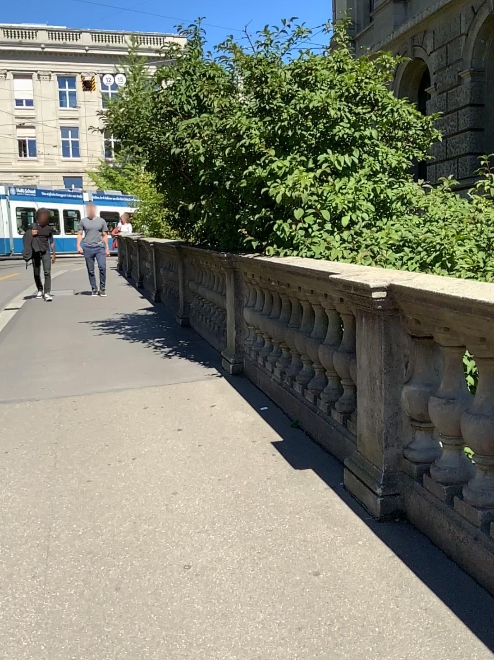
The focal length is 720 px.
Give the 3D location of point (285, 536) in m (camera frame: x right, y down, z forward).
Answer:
(0.16, 0.88, 3.06)

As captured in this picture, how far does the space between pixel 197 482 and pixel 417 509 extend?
1223 millimetres

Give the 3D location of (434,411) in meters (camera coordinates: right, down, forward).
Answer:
(0.74, 0.32, 2.85)

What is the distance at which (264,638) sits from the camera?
91.8 inches

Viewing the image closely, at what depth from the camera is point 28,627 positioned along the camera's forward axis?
249cm

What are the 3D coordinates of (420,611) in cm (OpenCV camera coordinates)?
(58, 95, 241)

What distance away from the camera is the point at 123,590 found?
269 cm

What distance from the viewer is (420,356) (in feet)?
10.3

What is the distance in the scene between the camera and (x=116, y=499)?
11.8 ft

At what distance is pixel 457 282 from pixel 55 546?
1.99 meters

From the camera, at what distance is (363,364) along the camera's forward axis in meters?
3.33

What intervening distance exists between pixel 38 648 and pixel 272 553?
96 centimetres

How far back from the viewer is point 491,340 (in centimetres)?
243

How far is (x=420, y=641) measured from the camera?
225cm

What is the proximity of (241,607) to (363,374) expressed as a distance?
49.2 inches

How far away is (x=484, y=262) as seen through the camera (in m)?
4.68
